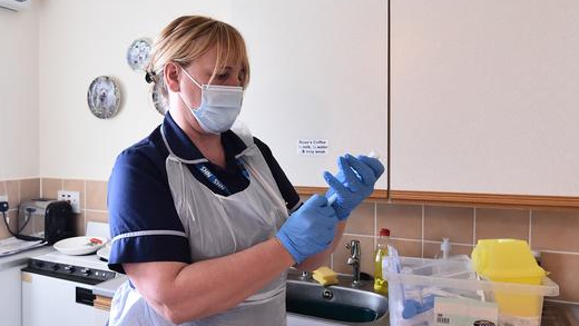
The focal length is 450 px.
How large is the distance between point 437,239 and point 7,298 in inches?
75.1

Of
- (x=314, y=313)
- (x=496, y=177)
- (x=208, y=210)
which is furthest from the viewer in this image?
(x=314, y=313)

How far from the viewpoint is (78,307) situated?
192 cm

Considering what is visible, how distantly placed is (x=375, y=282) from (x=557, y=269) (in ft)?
1.93

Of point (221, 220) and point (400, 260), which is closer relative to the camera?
point (221, 220)

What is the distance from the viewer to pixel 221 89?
1038 mm

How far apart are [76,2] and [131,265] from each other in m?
2.14

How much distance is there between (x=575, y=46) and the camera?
1226mm

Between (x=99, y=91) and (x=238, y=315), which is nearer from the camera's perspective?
(x=238, y=315)

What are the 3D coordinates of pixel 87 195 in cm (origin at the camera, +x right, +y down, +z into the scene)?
(-111, 18, 243)

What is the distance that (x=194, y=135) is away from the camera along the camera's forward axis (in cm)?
108

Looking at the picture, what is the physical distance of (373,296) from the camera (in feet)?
5.22

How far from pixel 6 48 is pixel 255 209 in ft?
6.94

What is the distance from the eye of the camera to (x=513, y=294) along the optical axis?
1.12 metres

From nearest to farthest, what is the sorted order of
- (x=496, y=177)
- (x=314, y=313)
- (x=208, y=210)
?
(x=208, y=210), (x=496, y=177), (x=314, y=313)

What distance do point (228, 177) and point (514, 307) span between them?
76cm

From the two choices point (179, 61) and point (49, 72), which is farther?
point (49, 72)

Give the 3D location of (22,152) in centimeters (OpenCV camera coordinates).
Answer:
(-151, -6, 249)

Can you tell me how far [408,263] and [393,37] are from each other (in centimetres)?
69

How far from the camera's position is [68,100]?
2516 mm

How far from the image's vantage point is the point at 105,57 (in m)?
2.40

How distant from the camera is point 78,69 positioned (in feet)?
8.14

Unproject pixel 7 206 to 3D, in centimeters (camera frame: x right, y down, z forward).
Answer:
(-153, 24, 237)
